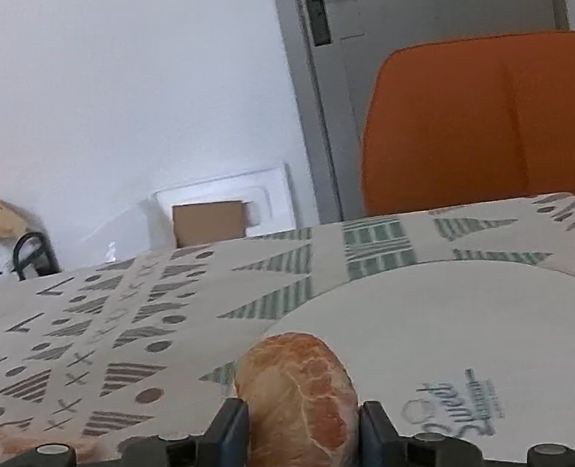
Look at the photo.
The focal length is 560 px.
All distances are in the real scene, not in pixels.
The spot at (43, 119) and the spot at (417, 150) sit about 5.0 feet from each other.
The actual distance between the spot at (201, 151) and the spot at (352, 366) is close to 5.2 feet.
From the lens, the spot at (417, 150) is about 2.4 feet away.
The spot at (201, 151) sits 5.9 feet from the camera.
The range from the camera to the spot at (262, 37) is 5.5 feet.
